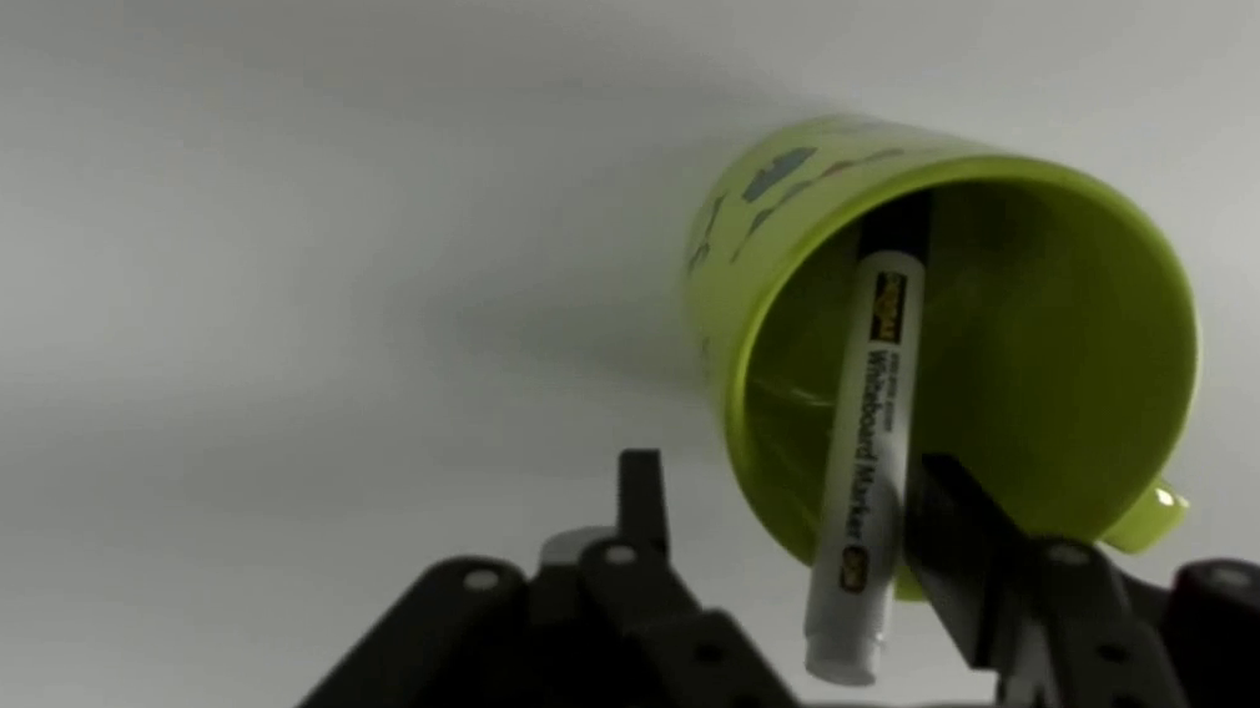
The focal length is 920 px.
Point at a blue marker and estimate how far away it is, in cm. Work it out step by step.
Pixel: (870, 446)
Endpoints: (833, 433), (909, 443)
Size in the image = √((909 − 833)² + (443 − 433)²) = 77 px
Real size ≈ 1.4 cm
Depth = focal length × real size ÷ size in the image = 920 × 1.4 ÷ 77 = 16.7 cm
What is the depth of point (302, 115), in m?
0.229
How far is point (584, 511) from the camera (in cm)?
27.5
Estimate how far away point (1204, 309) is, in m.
0.259
